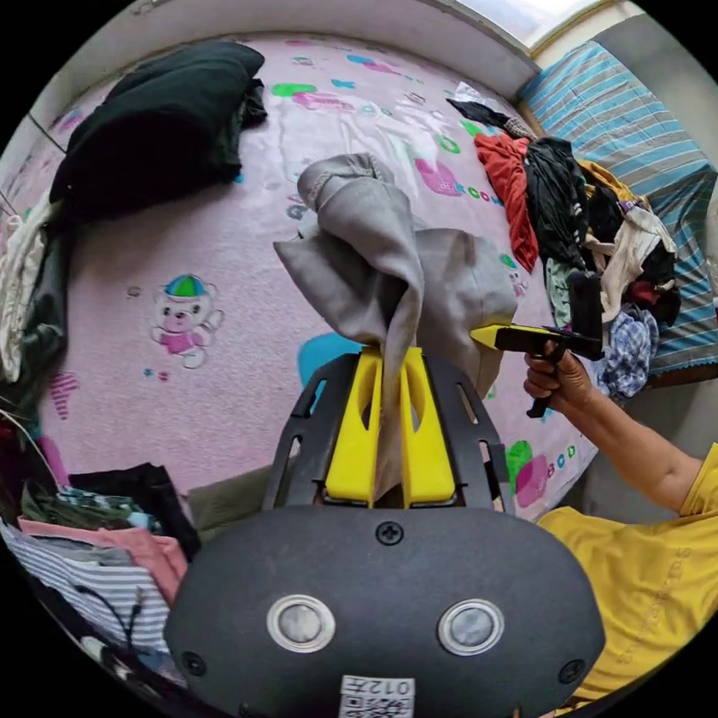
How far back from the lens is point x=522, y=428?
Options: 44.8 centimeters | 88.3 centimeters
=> 44.8 centimeters
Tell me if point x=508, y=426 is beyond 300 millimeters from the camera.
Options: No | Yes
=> Yes
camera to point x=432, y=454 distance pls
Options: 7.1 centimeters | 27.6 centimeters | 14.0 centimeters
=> 7.1 centimeters
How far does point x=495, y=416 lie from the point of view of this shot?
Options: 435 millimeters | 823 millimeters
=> 435 millimeters
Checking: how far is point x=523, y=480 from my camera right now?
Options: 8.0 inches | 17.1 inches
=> 17.1 inches
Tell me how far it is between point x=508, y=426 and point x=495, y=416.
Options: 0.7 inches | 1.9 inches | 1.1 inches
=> 1.9 inches
